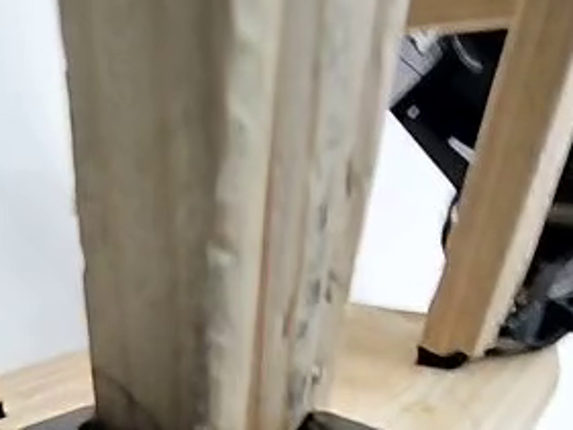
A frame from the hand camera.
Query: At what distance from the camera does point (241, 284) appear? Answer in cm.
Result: Its depth is about 7.2 cm.
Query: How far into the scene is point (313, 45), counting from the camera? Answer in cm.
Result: Maybe 7.4 cm.
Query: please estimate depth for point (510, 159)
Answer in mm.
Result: 197 mm.
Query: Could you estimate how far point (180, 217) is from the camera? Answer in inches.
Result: That's 2.7 in.
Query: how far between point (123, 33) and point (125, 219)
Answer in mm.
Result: ~19 mm
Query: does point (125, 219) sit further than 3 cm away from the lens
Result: Yes
